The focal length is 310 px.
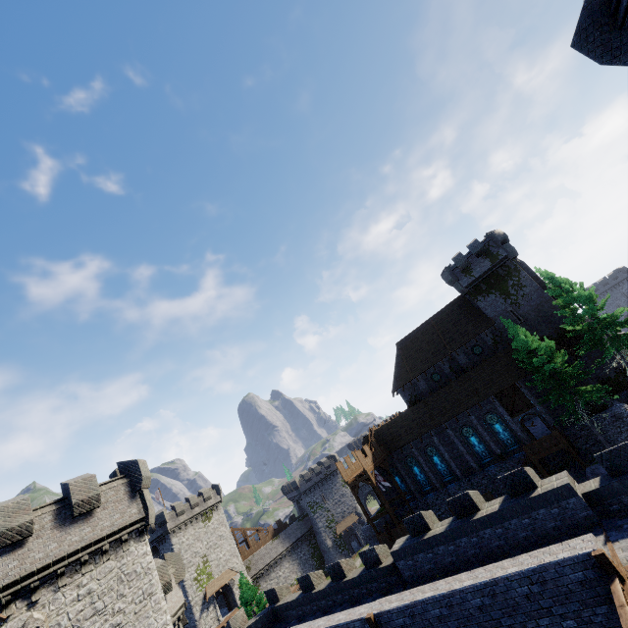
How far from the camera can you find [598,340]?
27422 millimetres

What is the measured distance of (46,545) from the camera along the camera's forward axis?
15.9 m

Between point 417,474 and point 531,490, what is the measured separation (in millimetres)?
26223

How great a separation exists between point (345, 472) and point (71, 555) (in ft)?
87.1

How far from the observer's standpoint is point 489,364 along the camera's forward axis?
3500 centimetres

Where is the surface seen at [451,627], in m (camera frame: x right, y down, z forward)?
(5.43, 12.35, 12.37)

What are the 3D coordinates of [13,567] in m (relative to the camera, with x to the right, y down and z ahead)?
(-14.14, 11.93, 14.77)

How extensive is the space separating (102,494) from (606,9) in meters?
29.9

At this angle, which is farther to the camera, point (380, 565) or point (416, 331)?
point (416, 331)

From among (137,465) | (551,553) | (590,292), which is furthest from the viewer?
(590,292)

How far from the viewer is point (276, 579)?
55094 mm

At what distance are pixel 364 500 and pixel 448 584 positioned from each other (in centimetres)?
6457

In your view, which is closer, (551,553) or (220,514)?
(551,553)

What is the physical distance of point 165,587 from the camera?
2114cm

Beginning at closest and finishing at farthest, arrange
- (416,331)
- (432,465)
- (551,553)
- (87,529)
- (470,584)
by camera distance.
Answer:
(551,553), (470,584), (87,529), (432,465), (416,331)

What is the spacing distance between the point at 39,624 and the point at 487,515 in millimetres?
21331

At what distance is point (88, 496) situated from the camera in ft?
58.5

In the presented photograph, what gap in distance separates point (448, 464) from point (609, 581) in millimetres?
28734

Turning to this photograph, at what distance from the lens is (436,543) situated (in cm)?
1619

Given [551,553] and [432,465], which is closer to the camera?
[551,553]

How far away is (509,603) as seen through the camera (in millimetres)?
11312

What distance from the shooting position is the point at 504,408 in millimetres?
33031

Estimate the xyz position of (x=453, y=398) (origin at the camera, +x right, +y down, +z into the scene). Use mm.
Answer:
(16170, 9816, 36312)
